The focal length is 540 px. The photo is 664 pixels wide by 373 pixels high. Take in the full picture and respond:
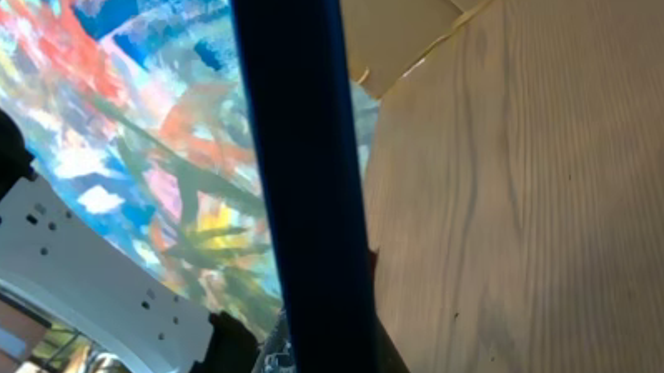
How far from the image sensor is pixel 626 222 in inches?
14.88

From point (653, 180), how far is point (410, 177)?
0.323m

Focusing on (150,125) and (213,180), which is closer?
(150,125)

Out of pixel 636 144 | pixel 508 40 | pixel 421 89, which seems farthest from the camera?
pixel 421 89

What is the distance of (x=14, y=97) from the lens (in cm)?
114.4

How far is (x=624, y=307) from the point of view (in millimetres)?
347

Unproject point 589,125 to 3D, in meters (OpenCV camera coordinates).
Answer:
(0.217, -0.052, 0.458)

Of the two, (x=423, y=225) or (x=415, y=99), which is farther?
(x=415, y=99)

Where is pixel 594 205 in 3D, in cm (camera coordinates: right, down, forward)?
(19.6, 1.4, 40.9)

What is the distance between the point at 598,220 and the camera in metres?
0.399

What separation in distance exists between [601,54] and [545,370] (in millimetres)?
292

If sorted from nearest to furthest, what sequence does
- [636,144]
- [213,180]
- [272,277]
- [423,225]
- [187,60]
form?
[636,144] → [423,225] → [187,60] → [213,180] → [272,277]

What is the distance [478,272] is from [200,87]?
27.70 inches

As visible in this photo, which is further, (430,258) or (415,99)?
(415,99)

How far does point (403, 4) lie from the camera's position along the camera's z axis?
78.9cm

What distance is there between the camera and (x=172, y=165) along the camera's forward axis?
1.198 m

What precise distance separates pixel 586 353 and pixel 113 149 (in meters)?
1.091

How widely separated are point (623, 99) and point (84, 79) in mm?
970

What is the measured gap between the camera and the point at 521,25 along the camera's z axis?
64.3 centimetres

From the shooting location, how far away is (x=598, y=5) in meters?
0.537

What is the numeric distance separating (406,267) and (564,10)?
1.066ft

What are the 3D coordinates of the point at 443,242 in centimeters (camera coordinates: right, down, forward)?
(11.0, 5.4, 54.5)

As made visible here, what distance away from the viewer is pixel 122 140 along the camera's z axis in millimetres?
1175
